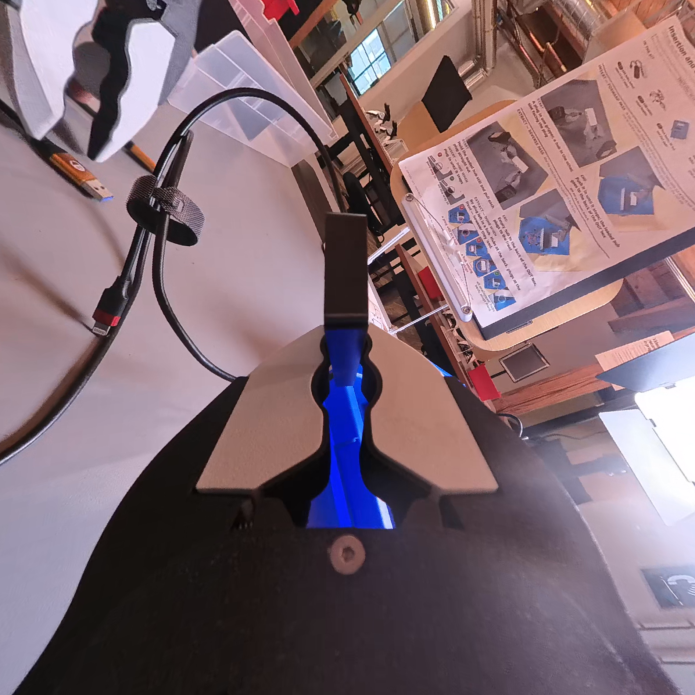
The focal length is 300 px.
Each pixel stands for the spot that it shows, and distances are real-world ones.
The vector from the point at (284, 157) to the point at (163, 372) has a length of 47.1 centimetres.
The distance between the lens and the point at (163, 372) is 17.9 centimetres.
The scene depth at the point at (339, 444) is 24.3 centimetres.
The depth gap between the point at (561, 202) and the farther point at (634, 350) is 165.3 centimetres.
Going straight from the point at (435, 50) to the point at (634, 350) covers 469.1 centimetres.
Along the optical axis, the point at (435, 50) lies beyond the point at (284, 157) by 361.0 centimetres.
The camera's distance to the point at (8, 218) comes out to 14.7 centimetres.
